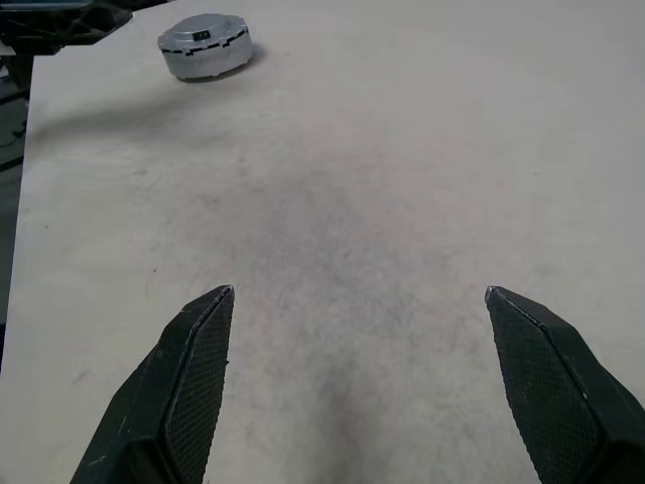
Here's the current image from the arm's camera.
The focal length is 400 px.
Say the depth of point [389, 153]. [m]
Approximately 0.251 m.

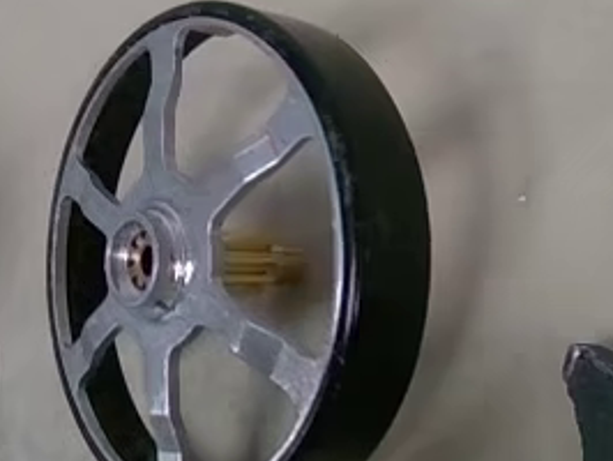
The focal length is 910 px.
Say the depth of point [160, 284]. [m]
Approximately 0.135 m.

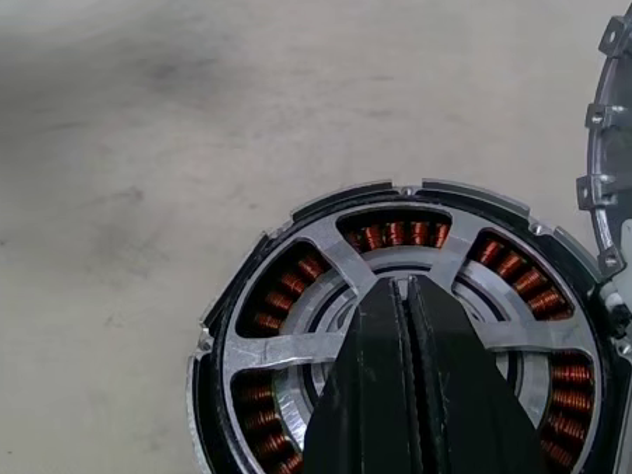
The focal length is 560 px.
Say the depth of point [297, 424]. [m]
Approximately 0.105 m.

